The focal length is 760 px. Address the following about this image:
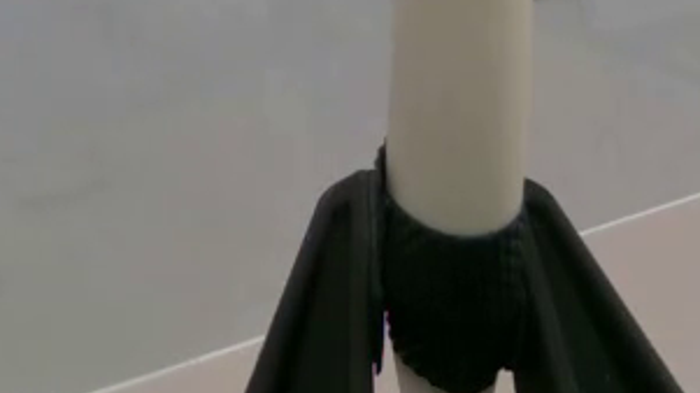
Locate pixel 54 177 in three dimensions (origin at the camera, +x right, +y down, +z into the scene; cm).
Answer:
(-19.7, -1.2, 51.7)

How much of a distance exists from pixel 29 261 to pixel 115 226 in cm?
6.3

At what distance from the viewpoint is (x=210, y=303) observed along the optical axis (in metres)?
0.639

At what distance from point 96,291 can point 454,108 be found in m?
0.543

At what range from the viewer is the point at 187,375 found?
0.638 meters

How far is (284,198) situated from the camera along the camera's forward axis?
61.0 cm

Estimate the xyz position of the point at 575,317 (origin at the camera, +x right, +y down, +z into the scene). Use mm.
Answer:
(26, 14, 87)

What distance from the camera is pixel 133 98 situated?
513 millimetres

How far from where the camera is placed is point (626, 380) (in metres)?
0.078

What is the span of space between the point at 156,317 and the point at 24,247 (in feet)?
0.417

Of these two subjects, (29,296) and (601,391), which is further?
(29,296)

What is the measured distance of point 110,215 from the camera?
0.552 m

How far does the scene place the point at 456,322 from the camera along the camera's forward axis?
0.095m

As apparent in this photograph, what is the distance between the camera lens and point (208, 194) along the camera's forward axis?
1.889ft

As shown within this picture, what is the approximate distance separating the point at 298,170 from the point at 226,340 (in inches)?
6.89

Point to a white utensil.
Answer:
(461, 52)
